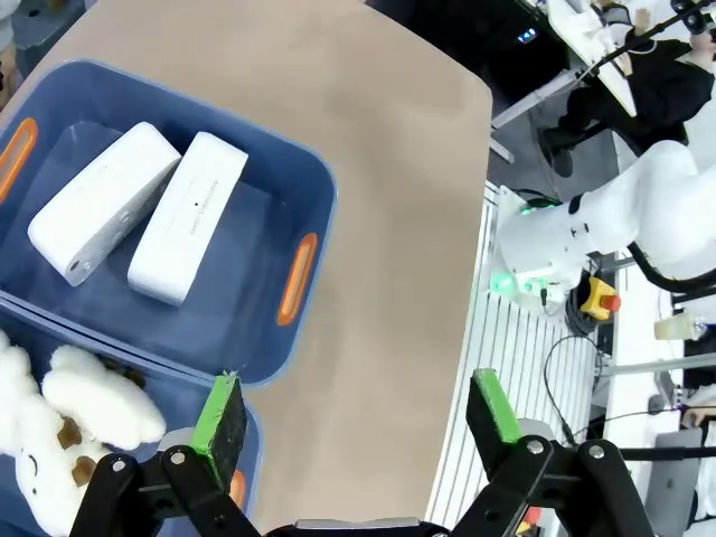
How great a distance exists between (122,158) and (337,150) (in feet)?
0.745

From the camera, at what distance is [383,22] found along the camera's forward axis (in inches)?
19.29

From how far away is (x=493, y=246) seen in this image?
2.296ft

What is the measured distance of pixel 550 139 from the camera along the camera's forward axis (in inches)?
75.45

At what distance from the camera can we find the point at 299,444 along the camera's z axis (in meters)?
0.356

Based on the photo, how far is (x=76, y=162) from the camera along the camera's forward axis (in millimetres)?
308

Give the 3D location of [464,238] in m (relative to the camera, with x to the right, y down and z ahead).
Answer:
(0.127, -0.042, 0.469)

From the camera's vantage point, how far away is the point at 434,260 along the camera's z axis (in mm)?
448

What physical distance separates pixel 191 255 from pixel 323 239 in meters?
0.103

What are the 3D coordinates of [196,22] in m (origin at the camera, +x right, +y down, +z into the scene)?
(-0.187, -0.292, 0.382)

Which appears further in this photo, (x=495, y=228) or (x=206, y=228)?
(x=495, y=228)

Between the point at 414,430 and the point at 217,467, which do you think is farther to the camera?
the point at 414,430

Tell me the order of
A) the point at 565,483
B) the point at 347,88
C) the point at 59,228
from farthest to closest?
the point at 347,88, the point at 59,228, the point at 565,483

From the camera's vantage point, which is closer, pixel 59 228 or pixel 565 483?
pixel 565 483

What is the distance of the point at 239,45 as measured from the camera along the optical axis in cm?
39.9

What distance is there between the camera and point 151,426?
10.14 inches

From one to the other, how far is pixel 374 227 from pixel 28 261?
346mm

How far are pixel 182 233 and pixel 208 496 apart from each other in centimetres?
23.0

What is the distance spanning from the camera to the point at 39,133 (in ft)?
0.825

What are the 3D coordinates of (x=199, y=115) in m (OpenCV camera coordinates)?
(-0.132, -0.133, 0.305)

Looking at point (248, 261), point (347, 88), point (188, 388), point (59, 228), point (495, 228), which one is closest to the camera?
point (59, 228)

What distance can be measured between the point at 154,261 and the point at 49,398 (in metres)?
0.132

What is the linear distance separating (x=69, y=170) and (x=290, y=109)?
0.780 feet
